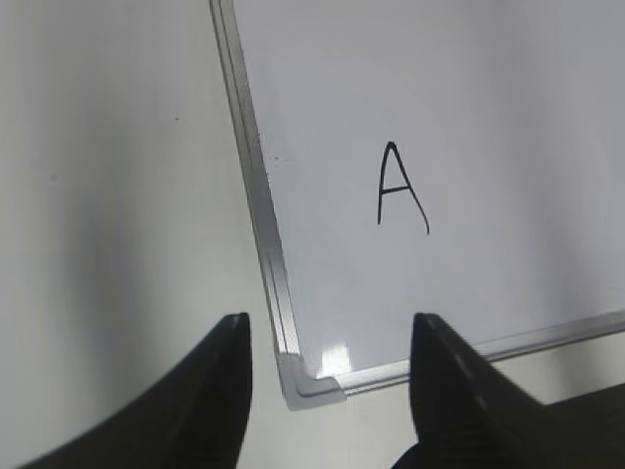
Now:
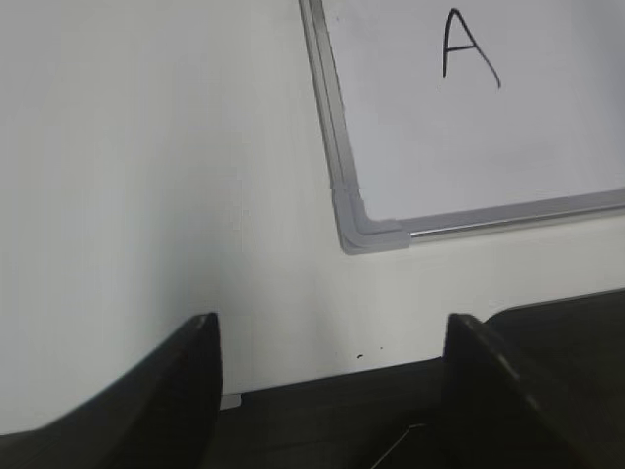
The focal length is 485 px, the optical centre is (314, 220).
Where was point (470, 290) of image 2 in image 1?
[396, 436]
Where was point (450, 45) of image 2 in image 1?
[385, 185]
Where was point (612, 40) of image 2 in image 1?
[534, 177]
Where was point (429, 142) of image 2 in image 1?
[364, 296]
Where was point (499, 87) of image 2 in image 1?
[429, 233]
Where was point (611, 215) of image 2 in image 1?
[515, 356]
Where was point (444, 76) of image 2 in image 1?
[379, 223]
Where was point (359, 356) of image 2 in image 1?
out of view
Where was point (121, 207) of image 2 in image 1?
[64, 383]
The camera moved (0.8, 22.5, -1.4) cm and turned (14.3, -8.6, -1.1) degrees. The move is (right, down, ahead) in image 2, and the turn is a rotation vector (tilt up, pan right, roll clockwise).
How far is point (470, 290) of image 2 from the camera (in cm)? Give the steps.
Match in image 1: (396, 436)
Lens distortion: small
Corrected for the turn = (396, 436) rotated by (-14.3, 8.6, 1.1) degrees = (488, 620)
Shift in y = 620 - 290 = 330 px
Pixels from centre = 620 - 220 = 400 px
Depth = (focal length * move down - pixels from centre * move ahead) / shift = (485 * 22.5 - 400 * (-1.4)) / 330 = (10912.5 - (-560)) / 330 = 11472.5 / 330 = 34.8 cm
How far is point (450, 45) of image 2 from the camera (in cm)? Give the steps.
Match in image 1: (385, 185)
Lens distortion: small
Corrected for the turn = (385, 185) rotated by (-14.3, 8.6, 1.1) degrees = (463, 310)
Shift in y = 310 - 45 = 265 px
Pixels from centre = 310 - 220 = 90 px
Depth = (focal length * move down - pixels from centre * move ahead) / shift = (485 * 22.5 - 90 * (-1.4)) / 265 = (10912.5 - (-126)) / 265 = 11038.5 / 265 = 41.7 cm
